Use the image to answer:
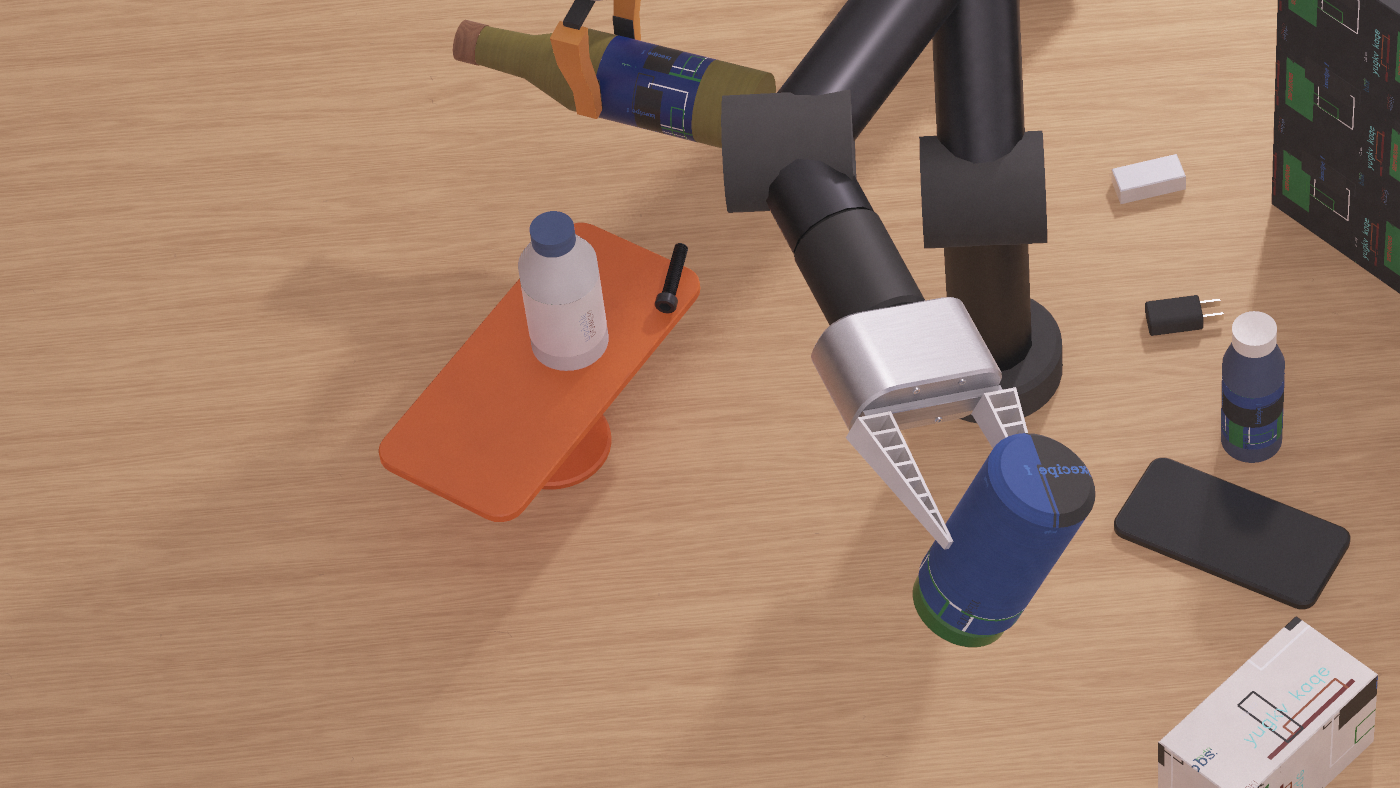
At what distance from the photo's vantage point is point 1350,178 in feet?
10.28

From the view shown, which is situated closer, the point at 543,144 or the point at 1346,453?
the point at 1346,453

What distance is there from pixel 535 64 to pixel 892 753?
576 mm

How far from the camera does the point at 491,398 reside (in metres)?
3.07

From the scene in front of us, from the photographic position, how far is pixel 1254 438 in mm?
3071

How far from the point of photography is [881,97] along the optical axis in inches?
113.97

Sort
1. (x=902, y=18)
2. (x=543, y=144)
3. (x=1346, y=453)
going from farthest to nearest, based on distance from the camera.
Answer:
(x=543, y=144) → (x=1346, y=453) → (x=902, y=18)

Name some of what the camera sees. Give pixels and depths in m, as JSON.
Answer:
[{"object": "block", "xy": [1148, 179], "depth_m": 3.240}, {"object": "bottle", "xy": [1252, 390], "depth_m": 3.031}]

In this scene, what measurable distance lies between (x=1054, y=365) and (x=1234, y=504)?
0.533 feet

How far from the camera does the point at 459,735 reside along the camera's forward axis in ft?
9.86

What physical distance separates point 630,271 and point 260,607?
346 millimetres

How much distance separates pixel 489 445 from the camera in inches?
119.70

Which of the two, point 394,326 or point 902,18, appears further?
point 394,326

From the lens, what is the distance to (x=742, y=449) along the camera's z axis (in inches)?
123.45

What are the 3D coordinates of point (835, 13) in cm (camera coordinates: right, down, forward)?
(10.2, -28.7, 338.8)

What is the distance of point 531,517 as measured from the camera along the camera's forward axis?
10.214 ft

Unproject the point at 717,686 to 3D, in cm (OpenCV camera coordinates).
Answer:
(1.2, 19.6, 301.2)

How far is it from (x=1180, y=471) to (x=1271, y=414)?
0.249ft
